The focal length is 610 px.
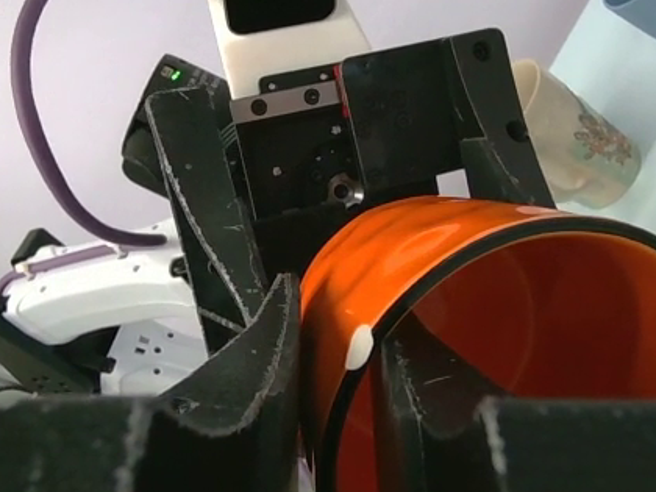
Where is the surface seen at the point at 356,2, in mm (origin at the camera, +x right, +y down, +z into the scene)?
(37, -310, 763)

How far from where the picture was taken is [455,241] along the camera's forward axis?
0.11 m

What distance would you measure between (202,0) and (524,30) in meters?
0.43

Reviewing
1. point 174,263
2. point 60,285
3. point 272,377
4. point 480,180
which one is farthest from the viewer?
point 60,285

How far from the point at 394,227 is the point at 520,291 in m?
0.06

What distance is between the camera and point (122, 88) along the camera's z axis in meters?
0.74

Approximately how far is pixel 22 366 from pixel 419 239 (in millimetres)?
454

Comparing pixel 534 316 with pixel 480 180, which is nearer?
pixel 534 316

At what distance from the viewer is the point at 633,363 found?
14.2 centimetres

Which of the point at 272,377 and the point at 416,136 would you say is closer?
the point at 272,377

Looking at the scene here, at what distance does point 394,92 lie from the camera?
224mm

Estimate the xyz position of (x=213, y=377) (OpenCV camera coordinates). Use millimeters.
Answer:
(-16, 18, 86)

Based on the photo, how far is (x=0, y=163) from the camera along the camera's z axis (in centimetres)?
74.3

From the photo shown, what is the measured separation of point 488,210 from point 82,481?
0.340 ft

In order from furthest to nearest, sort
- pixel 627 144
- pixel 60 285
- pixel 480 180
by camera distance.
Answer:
pixel 627 144 → pixel 60 285 → pixel 480 180

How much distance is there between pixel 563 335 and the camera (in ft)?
0.53

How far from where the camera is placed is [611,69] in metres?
0.64

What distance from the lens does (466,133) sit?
8.61 inches

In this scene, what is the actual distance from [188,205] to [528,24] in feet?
2.48

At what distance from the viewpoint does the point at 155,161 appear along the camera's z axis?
0.943 feet

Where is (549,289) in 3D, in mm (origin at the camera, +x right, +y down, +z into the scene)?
(60, 12, 163)

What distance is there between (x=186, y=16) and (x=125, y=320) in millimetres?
442

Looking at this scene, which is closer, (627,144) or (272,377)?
(272,377)
